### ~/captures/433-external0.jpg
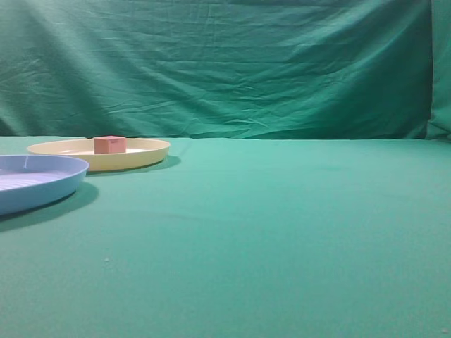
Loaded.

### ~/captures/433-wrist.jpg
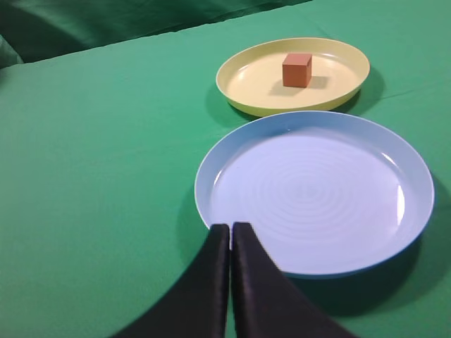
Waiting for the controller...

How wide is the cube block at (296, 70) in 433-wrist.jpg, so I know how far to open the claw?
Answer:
3.6 cm
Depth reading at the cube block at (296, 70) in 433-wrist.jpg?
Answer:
45.0 cm
